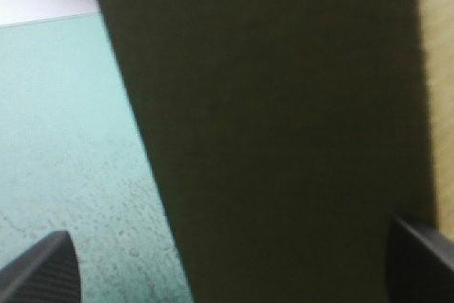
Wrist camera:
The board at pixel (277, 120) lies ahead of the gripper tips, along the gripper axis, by 1.7 centimeters.
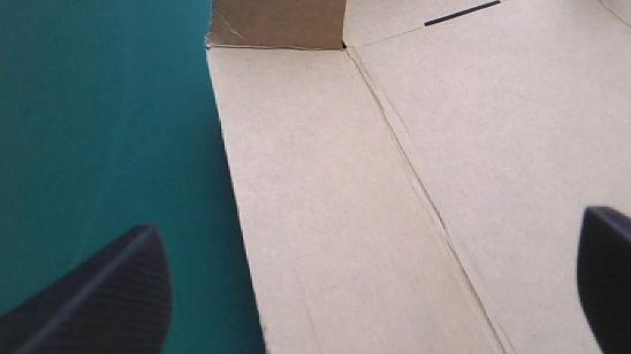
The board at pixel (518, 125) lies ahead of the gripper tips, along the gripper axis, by 20.8 centimeters.
